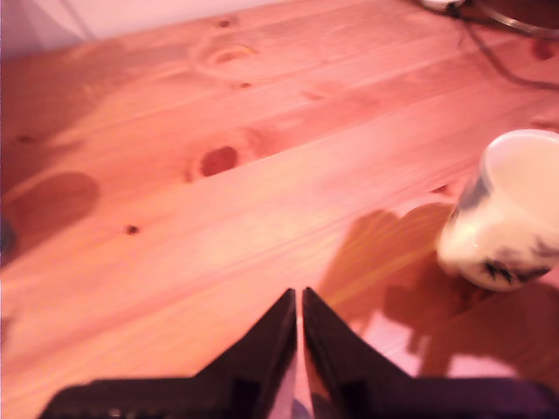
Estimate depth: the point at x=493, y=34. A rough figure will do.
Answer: The point at x=493, y=34 sits about 48 cm away.
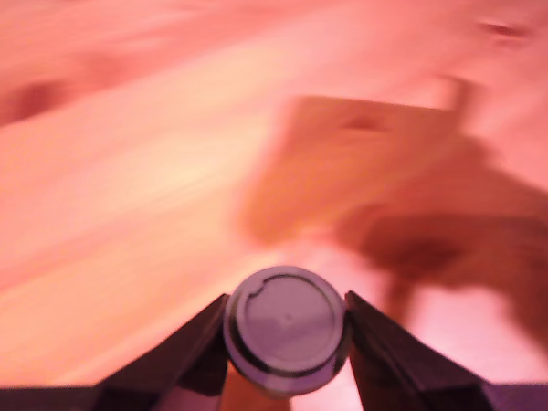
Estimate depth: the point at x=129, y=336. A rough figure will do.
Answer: The point at x=129, y=336 sits about 17 cm away.
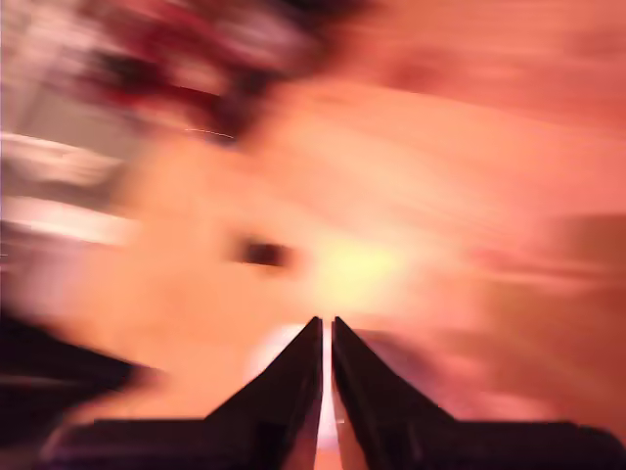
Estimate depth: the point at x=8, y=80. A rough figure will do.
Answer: The point at x=8, y=80 sits about 161 cm away.
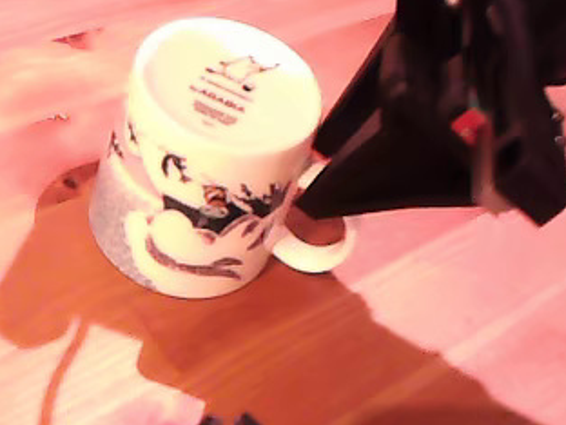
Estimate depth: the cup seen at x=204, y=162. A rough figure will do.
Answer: The cup seen at x=204, y=162 sits about 29 cm away.
